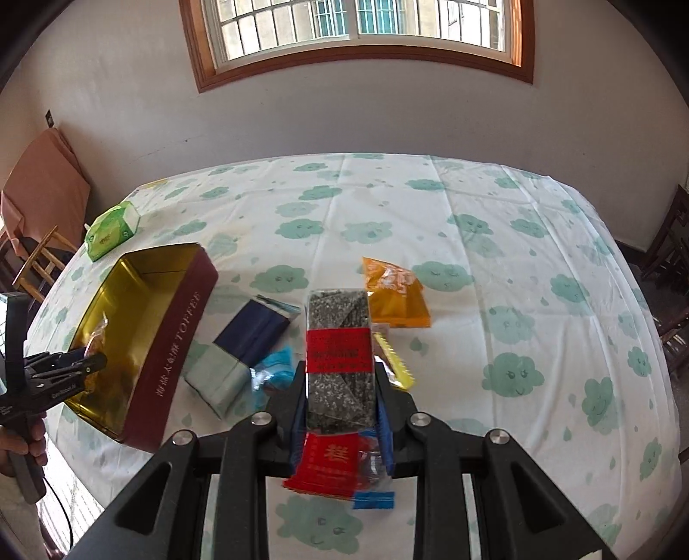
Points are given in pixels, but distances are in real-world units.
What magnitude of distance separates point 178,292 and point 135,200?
60.9 centimetres

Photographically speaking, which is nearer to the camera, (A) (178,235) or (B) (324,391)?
(B) (324,391)

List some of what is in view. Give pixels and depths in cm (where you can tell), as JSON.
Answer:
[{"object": "red packet", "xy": [330, 465], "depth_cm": 14.8}, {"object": "orange packet", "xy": [394, 297], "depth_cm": 23.6}, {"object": "red band", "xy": [338, 357]}, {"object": "navy packet", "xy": [246, 344], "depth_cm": 22.7}]

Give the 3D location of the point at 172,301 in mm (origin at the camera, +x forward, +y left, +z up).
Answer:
(224, 165, -4)

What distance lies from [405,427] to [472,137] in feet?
4.134

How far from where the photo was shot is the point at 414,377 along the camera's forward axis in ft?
0.691

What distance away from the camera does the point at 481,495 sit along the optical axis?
2.13 inches

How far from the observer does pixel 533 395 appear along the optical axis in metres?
0.180

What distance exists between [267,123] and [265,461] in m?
1.340

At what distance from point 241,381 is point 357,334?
148 mm

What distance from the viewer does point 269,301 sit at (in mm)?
258

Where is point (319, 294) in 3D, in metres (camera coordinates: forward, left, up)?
(0.114, 0.009, 0.002)

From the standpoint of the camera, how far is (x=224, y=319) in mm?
268

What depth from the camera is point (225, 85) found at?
87.0cm

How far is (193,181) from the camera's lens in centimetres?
54.1

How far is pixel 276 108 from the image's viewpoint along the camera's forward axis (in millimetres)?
965

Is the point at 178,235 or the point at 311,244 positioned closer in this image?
the point at 311,244

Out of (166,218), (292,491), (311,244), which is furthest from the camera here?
(166,218)
